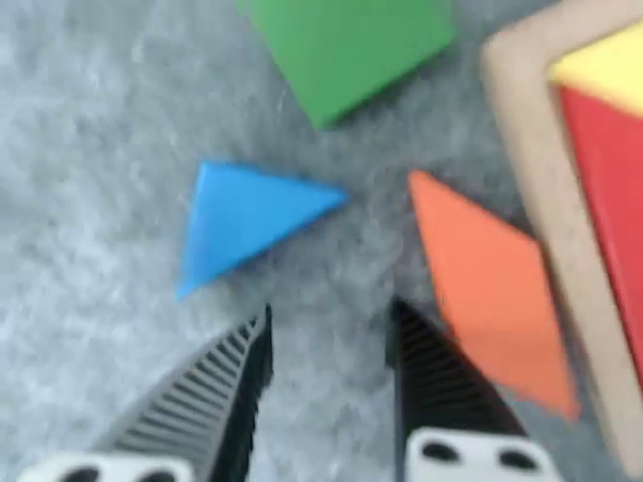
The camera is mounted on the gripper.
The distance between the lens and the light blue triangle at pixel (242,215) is 11.3 centimetres.
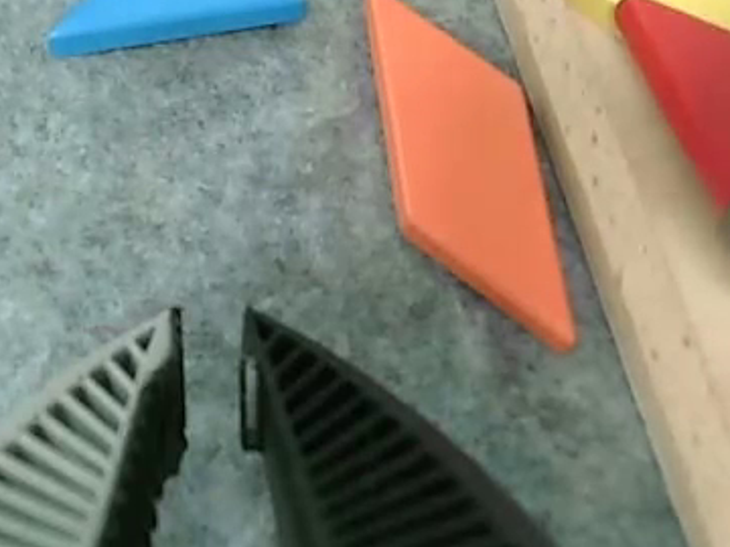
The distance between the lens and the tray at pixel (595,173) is 15.8 centimetres.
